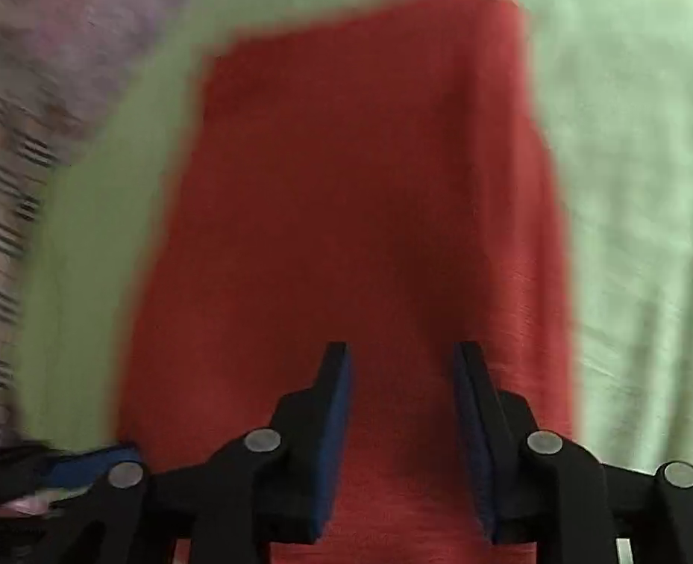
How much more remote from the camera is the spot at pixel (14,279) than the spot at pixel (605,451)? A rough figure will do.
0.33 m
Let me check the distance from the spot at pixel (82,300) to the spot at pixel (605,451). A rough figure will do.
0.37 m
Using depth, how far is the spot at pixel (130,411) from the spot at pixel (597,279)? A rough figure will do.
0.24 m
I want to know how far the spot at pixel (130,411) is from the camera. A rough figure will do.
0.23 m
